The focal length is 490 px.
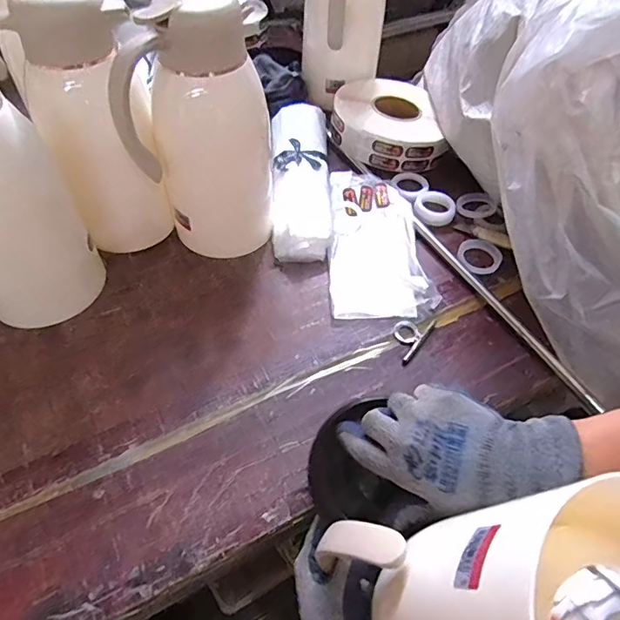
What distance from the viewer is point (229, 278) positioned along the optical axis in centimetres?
61.3

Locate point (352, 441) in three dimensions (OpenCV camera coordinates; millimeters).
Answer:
(35, 108, 400)

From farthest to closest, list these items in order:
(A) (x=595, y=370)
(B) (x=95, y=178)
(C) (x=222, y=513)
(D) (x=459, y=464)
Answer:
(B) (x=95, y=178) → (A) (x=595, y=370) → (C) (x=222, y=513) → (D) (x=459, y=464)

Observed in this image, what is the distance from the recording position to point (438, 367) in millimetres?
550

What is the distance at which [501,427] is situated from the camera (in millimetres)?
348

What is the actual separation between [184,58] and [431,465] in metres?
0.433

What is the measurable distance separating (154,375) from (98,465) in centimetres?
10.5

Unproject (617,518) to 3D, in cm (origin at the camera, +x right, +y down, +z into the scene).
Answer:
(17.3, 11.7, 27.4)

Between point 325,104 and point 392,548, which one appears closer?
point 392,548

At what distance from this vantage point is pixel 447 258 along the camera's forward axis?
64.4cm

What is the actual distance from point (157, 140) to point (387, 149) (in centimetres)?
34.3

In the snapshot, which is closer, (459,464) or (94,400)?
(459,464)

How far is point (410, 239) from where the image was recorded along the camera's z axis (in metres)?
0.656

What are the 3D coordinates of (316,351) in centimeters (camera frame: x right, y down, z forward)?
(0.7, 4.7, 54.9)

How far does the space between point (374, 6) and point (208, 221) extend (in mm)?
478

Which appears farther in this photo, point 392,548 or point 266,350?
point 266,350

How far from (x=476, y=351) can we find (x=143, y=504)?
0.388 m

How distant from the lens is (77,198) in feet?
1.884

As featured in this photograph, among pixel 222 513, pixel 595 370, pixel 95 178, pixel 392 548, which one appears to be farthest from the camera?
pixel 95 178

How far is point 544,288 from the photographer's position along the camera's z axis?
48.5cm

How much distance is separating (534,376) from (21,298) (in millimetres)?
574

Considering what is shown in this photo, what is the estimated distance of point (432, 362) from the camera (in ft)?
1.814

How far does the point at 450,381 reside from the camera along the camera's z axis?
54.1 cm
